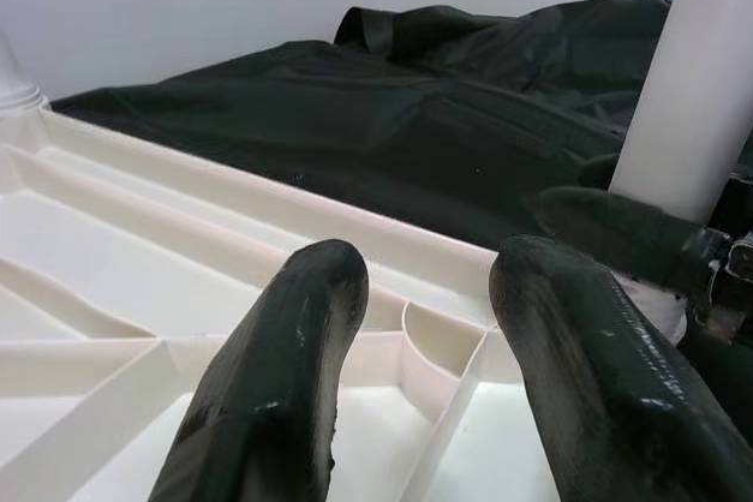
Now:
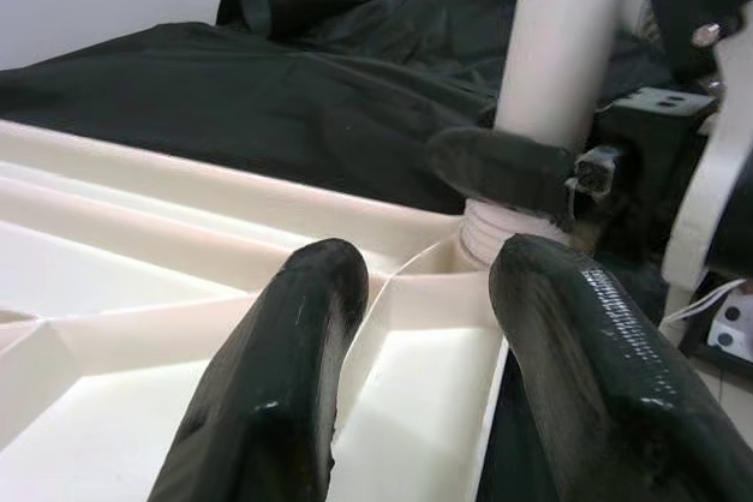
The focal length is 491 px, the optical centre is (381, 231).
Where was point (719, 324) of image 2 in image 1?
out of view
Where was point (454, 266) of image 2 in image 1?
hidden
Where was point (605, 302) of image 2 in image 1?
on the gripper
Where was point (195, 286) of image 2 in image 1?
hidden
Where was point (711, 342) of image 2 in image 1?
out of view
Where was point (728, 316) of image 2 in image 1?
out of view
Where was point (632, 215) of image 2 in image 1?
out of view
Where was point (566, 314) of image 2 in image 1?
on the gripper
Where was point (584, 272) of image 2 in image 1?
on the gripper
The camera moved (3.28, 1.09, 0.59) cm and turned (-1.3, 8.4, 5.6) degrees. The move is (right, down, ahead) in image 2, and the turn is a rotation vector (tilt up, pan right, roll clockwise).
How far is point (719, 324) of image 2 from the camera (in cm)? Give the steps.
Same point in image 1: out of view, so can't triangulate
Depth by eye ≈ 87.3 cm
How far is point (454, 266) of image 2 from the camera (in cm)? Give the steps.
Same point in image 1: hidden, so can't triangulate
Depth by eye ≈ 21.4 cm
